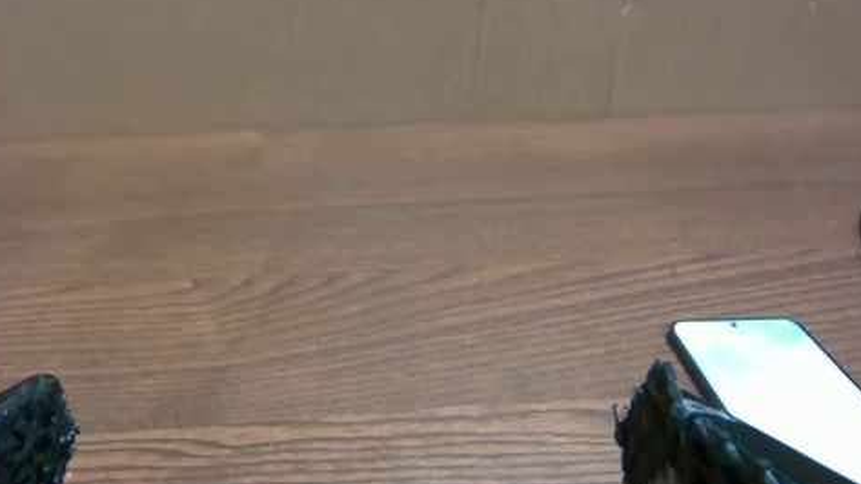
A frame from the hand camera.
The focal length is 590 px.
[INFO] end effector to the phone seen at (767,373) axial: 167 mm
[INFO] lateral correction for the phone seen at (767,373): Right
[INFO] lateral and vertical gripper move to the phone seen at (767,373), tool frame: 216 mm to the right, 146 mm down
